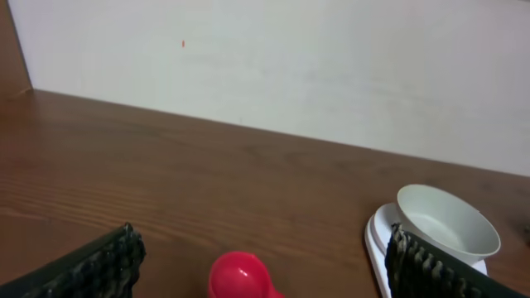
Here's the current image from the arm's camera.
If this photo were placed immediately to the left of another photo, would the bowl at pixel [439, 216] be closer to the join than to this photo's outer edge?
[A] yes
[B] no

[A]

If the white scale at pixel [378, 233] were pushed directly toward the centre of the photo, which way would it move in the image, left or right?
[A] left
[B] right

[A]

